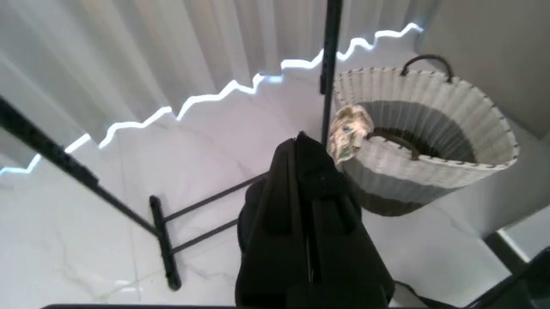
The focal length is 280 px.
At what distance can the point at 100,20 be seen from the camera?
981 millimetres

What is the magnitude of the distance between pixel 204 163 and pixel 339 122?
2.425 ft

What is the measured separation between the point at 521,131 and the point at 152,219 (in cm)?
167.8

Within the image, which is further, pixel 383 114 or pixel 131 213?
pixel 383 114

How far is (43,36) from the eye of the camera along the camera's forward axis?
0.95 m

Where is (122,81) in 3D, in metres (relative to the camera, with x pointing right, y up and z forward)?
(-0.644, 0.318, 1.180)

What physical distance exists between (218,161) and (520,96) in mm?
1403

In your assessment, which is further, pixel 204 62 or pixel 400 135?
pixel 204 62

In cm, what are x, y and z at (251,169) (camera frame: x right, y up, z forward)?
(-9.9, -6.0, 126.1)

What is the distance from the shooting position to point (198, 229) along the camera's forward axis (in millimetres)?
1116

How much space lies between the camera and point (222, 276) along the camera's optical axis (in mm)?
1009

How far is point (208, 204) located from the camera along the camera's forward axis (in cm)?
117.6

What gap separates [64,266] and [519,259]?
5.274ft

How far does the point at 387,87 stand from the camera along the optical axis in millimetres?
950

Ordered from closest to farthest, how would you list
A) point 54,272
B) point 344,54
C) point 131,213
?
point 131,213, point 54,272, point 344,54

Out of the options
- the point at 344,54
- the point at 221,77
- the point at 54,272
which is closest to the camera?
the point at 54,272

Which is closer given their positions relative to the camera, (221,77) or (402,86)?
(402,86)

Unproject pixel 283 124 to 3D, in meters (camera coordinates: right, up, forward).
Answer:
(0.049, 0.161, 1.394)

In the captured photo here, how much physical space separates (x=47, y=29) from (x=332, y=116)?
3.412 ft

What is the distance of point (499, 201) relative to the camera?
1.08m

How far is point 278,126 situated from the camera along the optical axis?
1386mm

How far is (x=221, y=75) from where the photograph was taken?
1375 mm

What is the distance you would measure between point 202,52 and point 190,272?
0.91 metres
